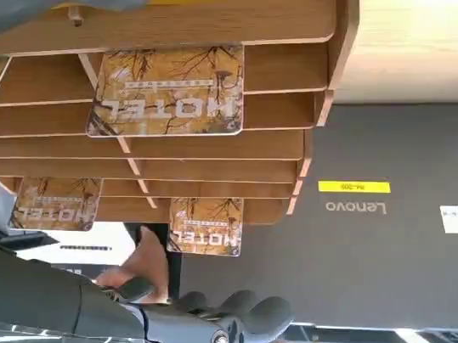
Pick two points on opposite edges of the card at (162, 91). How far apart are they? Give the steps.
True span: about 5.4 cm
Endpoints: (96, 92), (243, 90)
Span in the image = sqrt((243 - 96)^2 + (92 - 90)^2) = 147 px
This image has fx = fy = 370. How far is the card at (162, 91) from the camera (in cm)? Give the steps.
Depth = focal length * true span / span in the image = 370 * 5.4 / 147 = 13.6 cm
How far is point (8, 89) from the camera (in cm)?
17.8
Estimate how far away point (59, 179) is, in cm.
26.9
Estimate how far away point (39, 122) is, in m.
0.204
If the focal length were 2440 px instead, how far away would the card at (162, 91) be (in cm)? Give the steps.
Depth = focal length * true span / span in the image = 2440 * 5.4 / 147 = 89.6 cm
